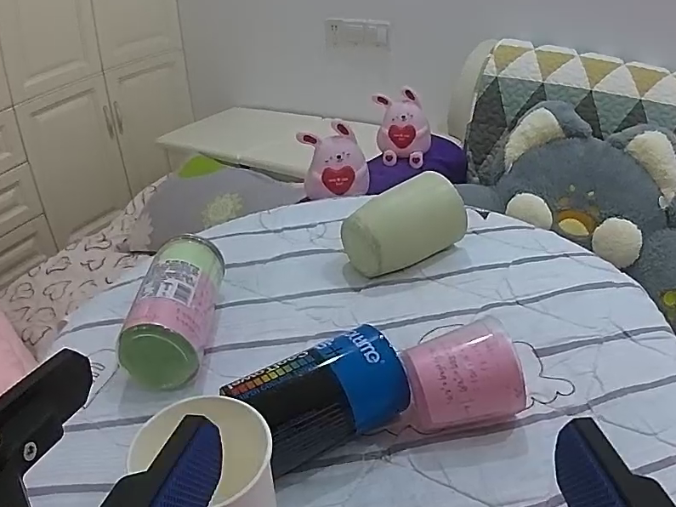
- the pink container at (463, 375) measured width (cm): 6.8
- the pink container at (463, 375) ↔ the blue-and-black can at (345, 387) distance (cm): 7.0
